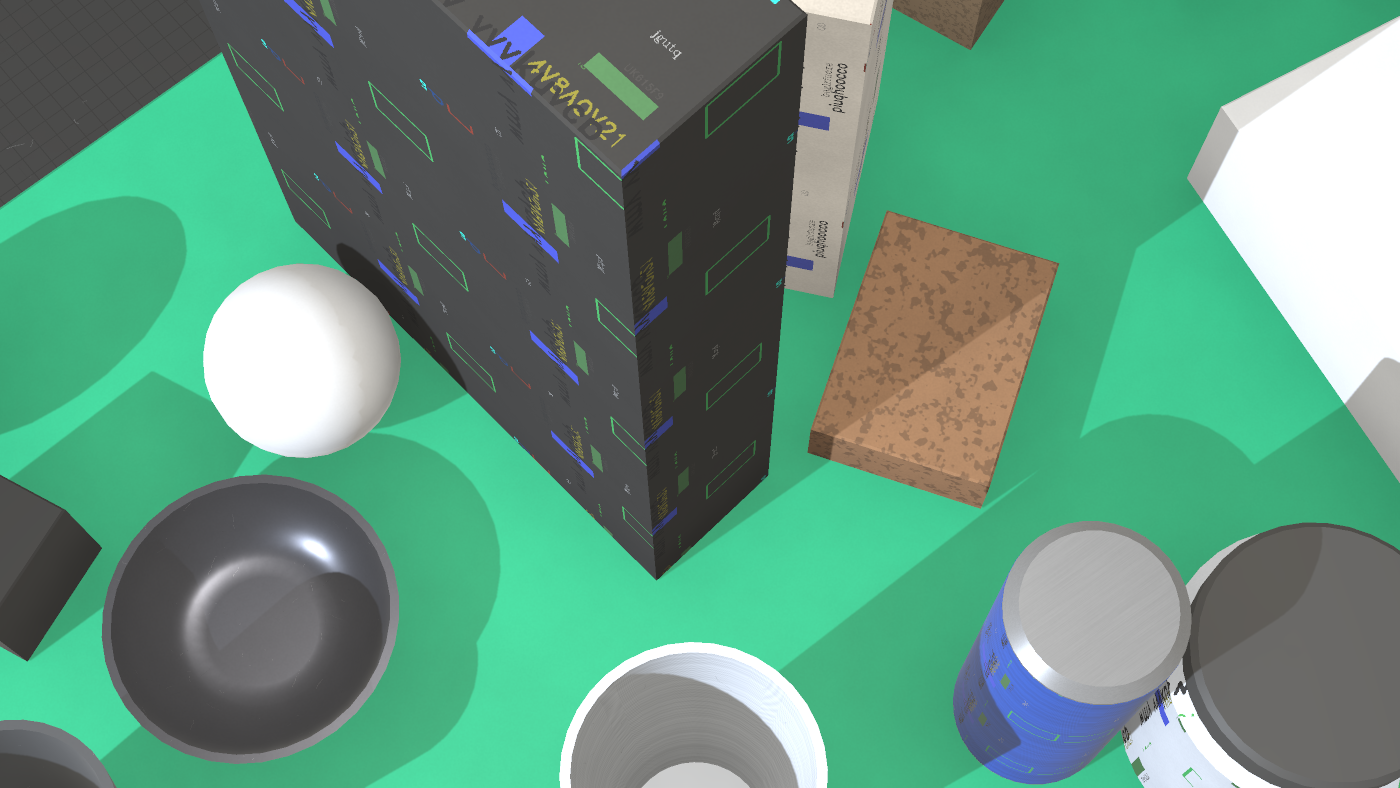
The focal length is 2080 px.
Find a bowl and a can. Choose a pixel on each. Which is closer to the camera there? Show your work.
Bowl: at (250, 619), depth ≈ 71.2 cm
Can: at (1070, 650), depth ≈ 57.5 cm
Comparison: 57.5 < 71.2
Closer: can
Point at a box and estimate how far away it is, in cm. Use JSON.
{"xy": [558, 218], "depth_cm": 48.8}
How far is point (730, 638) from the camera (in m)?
0.713
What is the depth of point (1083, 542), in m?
0.585
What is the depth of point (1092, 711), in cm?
58.2
